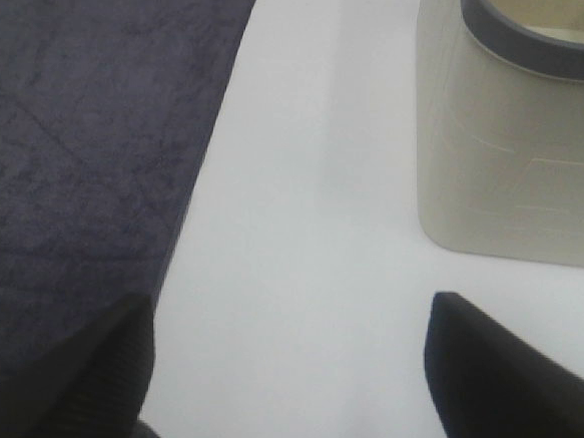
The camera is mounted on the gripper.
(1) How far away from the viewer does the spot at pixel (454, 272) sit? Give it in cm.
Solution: It's 39.9cm away.
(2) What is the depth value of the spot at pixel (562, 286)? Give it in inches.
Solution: Approximately 15.5in.
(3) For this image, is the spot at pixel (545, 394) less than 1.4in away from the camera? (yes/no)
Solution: No.
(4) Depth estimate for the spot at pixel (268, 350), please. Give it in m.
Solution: It's about 0.363m away.
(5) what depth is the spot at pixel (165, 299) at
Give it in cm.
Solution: 38.5cm or so.
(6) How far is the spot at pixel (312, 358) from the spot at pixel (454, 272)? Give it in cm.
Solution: It comes to 13.3cm.
